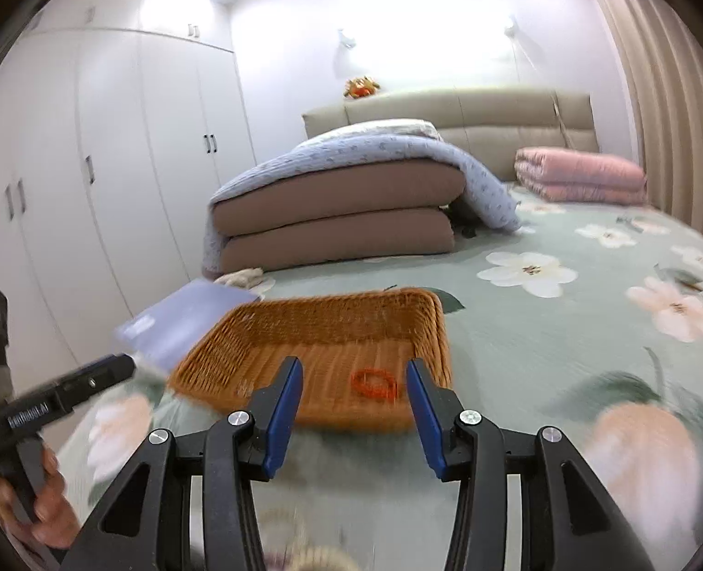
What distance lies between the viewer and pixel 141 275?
1.024 m

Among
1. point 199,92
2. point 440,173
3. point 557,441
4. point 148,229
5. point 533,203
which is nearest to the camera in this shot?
point 557,441

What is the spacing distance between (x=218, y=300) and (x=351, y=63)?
1.796 metres

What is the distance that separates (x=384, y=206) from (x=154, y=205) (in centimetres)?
115.8

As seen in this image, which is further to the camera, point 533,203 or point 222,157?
point 222,157

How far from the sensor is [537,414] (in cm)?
20.0

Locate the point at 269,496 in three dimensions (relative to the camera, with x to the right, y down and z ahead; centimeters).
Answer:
(-7.1, 18.0, 18.4)

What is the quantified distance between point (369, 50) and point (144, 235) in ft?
5.690

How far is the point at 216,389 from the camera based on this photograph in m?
0.300

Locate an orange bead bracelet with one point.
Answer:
(374, 384)

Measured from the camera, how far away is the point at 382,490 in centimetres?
17.8

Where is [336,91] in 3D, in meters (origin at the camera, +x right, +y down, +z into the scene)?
(-0.104, -1.303, 1.568)

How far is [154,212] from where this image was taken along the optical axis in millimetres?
1092

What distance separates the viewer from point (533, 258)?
48.8cm

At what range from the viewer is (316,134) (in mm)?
1572

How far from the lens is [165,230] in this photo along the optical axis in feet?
3.820

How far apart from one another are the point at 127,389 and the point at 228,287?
11.89 inches

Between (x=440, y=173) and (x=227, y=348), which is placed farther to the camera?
(x=440, y=173)
